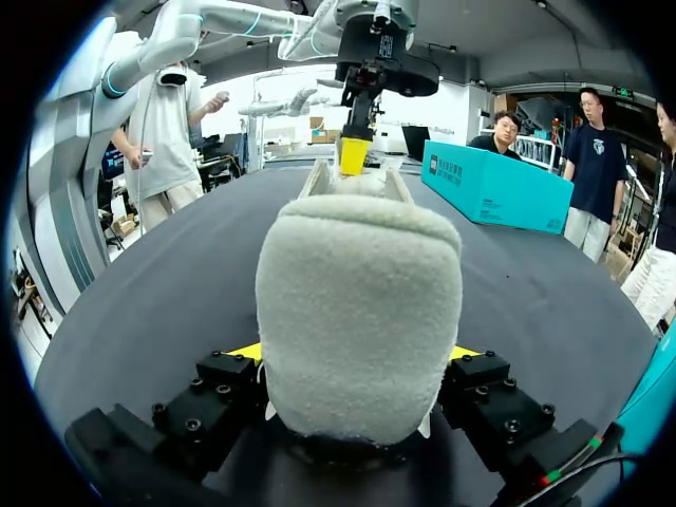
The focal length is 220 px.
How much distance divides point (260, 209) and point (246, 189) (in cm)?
21.2

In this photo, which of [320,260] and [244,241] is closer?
[320,260]

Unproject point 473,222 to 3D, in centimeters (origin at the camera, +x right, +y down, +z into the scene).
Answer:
(22.6, -7.2, 37.5)

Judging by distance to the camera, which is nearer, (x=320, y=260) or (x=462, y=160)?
(x=320, y=260)

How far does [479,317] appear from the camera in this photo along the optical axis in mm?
172

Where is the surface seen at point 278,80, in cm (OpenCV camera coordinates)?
(-71.2, -167.2, 147.7)

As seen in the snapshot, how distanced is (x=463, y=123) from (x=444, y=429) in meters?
5.26

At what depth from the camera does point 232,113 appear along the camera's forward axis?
10.613 ft

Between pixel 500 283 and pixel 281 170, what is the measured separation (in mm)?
818

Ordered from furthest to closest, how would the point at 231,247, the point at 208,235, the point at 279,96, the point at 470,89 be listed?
the point at 470,89, the point at 279,96, the point at 208,235, the point at 231,247

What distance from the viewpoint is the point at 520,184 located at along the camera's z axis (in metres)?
0.32

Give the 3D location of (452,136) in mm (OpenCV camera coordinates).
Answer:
(2036, -2564, 3784)

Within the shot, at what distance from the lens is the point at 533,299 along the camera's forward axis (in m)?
0.19

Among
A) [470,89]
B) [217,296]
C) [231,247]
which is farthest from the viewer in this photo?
[470,89]

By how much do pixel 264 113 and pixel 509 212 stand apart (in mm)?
1933

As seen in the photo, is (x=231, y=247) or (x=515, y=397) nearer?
(x=515, y=397)

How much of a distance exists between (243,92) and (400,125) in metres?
3.02

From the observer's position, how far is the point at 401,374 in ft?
0.18

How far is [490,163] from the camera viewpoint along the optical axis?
12.17 inches

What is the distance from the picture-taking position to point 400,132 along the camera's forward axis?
357.6 centimetres

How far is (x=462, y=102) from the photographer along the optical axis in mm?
3500

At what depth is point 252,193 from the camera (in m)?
0.49

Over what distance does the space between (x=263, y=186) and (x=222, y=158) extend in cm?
170.8
